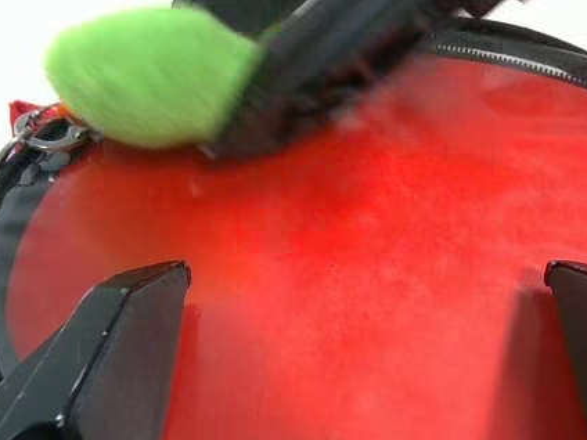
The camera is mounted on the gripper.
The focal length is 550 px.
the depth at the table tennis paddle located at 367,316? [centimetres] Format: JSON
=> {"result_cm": 10.4}
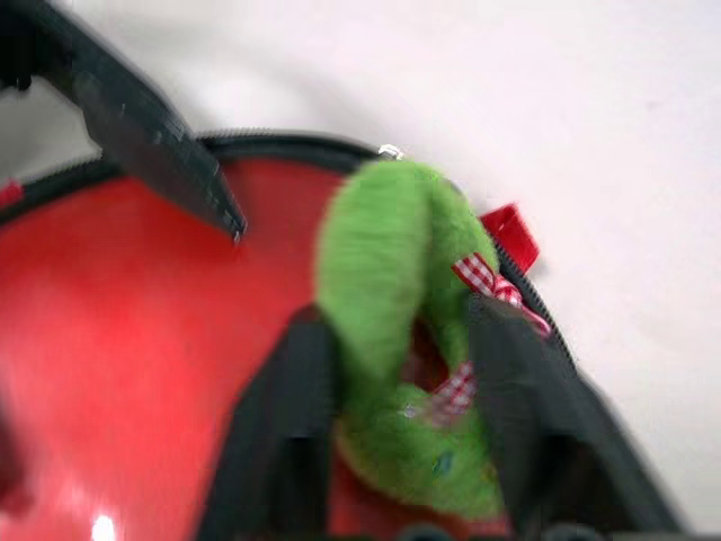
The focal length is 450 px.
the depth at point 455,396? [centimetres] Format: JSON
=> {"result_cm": 9.0}
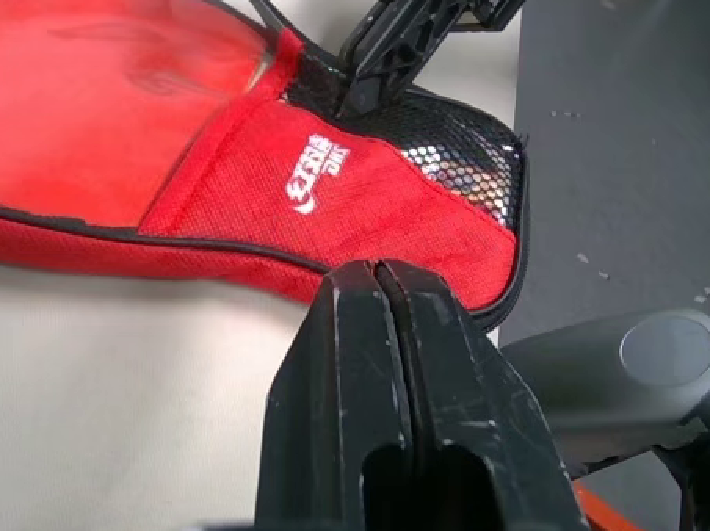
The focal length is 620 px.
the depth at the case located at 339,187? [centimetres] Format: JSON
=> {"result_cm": 21.0}
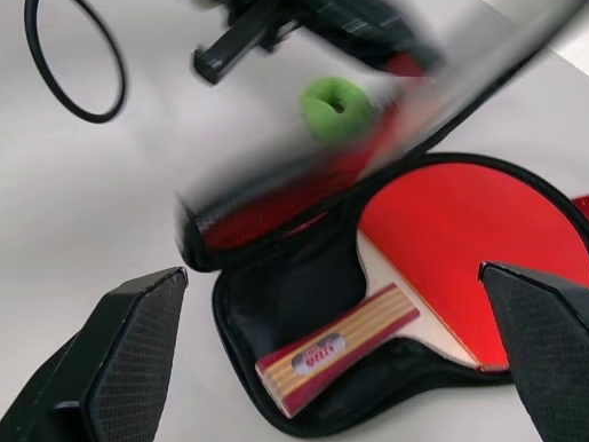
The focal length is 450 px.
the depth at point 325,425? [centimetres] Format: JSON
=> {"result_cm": 22.7}
